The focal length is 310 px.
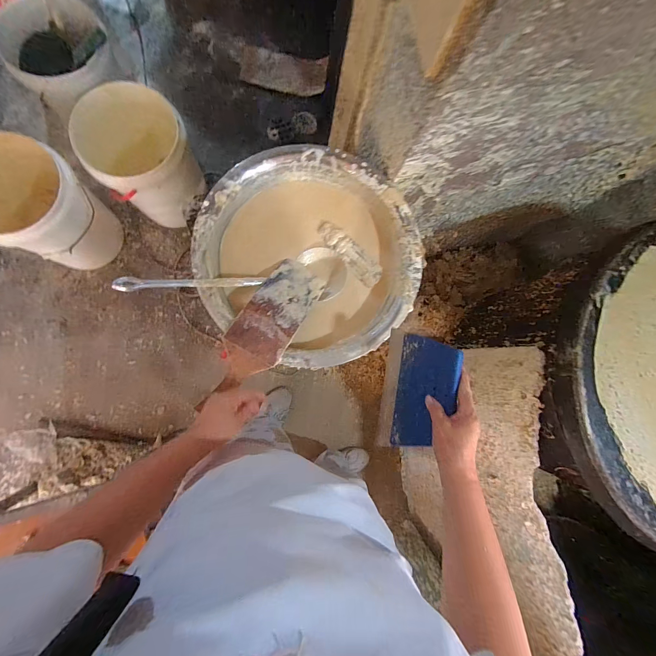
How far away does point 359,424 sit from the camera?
1301 mm

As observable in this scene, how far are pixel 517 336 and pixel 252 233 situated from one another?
2.301 ft

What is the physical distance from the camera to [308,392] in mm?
1270

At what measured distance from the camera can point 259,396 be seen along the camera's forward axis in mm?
513

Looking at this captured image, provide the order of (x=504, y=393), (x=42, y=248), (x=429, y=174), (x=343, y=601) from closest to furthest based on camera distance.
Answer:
(x=343, y=601) < (x=429, y=174) < (x=504, y=393) < (x=42, y=248)

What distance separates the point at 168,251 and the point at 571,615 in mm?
1507

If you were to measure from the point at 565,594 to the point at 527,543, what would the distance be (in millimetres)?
93

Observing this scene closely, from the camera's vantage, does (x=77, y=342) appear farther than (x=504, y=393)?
Yes

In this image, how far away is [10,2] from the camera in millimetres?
798

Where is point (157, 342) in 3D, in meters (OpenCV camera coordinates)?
(-0.669, 0.058, 1.201)

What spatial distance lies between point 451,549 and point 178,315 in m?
1.17

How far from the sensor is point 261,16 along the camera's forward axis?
1193mm

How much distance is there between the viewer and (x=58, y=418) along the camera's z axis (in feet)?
3.57

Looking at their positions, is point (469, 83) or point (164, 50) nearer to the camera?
point (469, 83)

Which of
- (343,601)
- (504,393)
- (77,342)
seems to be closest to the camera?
(343,601)

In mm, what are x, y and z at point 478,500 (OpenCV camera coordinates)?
(183, 210, 372)

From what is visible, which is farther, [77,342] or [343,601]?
[77,342]

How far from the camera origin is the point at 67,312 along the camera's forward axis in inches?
44.52

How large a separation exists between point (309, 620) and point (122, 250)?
134.5 cm

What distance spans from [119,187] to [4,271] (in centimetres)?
58.4

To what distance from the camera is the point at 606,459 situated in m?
0.53

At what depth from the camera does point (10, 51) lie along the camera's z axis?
2.687ft

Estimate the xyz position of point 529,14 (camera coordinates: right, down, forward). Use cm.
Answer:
(21.5, -33.3, 32.5)
